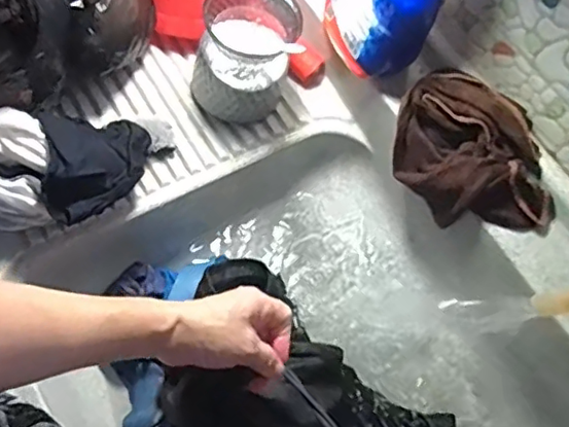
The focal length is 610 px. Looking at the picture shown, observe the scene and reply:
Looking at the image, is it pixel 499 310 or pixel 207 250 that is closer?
pixel 499 310

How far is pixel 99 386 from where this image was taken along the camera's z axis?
658 mm

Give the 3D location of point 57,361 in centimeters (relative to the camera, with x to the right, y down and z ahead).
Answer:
(-15.7, 10.3, 40.8)

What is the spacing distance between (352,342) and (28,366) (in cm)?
41.6

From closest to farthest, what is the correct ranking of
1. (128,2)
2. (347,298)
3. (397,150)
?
(128,2) < (397,150) < (347,298)

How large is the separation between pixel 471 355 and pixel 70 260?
470 mm

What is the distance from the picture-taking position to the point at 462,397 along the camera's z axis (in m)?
0.73

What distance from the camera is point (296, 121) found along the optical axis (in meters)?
0.73

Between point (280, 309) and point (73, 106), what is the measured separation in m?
0.32

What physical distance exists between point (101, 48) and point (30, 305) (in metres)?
0.31

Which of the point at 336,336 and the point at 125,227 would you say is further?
the point at 336,336

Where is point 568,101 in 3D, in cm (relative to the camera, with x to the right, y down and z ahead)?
(25.8, -10.3, 57.8)

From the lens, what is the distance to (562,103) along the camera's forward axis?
59.0cm

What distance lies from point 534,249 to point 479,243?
0.05 m

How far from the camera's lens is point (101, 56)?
0.60 metres

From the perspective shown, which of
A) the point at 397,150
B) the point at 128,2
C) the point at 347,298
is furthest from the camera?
the point at 347,298

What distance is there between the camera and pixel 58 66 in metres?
0.56

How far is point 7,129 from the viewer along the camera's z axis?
0.56 m

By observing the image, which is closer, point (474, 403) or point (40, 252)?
point (40, 252)

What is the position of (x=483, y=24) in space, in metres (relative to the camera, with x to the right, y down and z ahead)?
(0.196, -0.188, 0.620)

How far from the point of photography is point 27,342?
0.38 meters

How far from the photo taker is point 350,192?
0.79 metres

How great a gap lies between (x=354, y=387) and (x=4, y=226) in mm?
416
